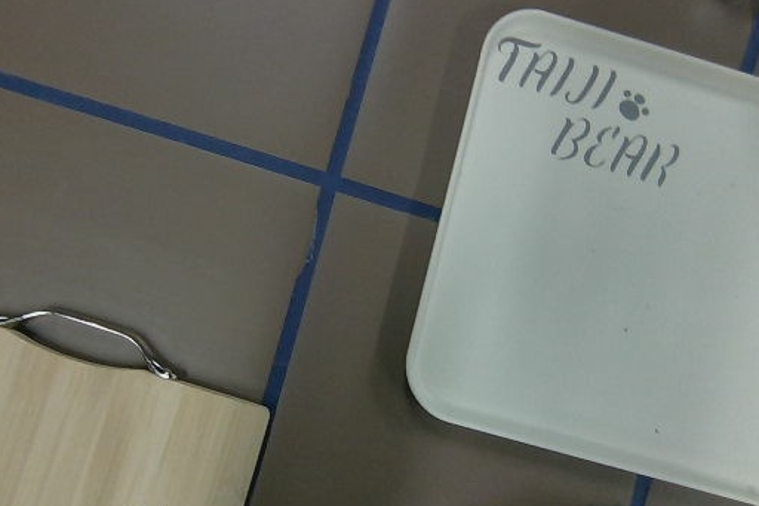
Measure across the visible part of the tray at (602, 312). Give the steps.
Physical size: about 27.6 cm
Opposite edges: (589, 458), (688, 56)
Size in pixels = sqrt((688 - 589)^2 + (458 - 56)^2) = 414 px
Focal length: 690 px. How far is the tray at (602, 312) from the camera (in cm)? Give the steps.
Depth = focal length * physical size / size in pixels = 690 * 27.6 / 414 = 46.0 cm
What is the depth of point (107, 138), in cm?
43.2
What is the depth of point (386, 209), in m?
0.440
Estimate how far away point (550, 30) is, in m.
0.455
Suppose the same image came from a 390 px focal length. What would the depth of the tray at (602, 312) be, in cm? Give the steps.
Depth = focal length * physical size / size in pixels = 390 * 27.6 / 414 = 26.0 cm
